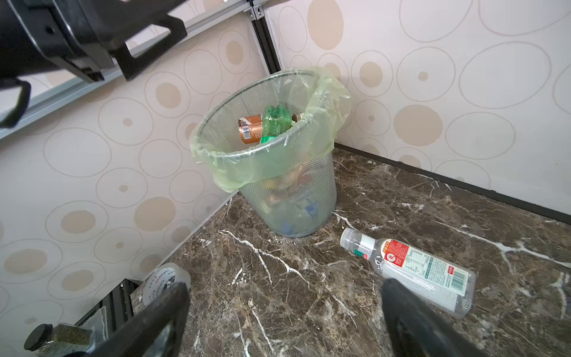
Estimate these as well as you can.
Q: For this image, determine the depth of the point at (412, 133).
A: 49.6 cm.
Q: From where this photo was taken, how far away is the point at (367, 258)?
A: 37.9 cm.
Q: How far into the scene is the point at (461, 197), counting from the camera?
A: 42.9 cm.
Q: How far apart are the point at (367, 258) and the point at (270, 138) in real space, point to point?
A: 30.2 cm.
